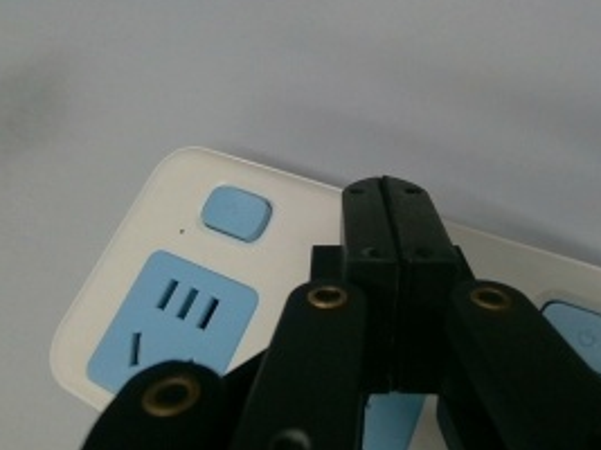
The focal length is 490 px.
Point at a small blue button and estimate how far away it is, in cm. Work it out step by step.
Pixel: (237, 212)
Edges: (227, 234), (244, 193)
Size in the image = sqrt((244 - 227)^2 + (234 - 193)^2) = 44 px
Real size ≈ 1.2 cm
Depth = focal length * real size / size in the image = 490 * 1.2 / 44 = 13.4 cm
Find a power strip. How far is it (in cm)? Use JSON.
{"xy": [203, 266], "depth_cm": 12.2}
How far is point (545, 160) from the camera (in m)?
0.146
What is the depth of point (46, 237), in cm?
17.4
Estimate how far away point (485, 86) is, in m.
0.161
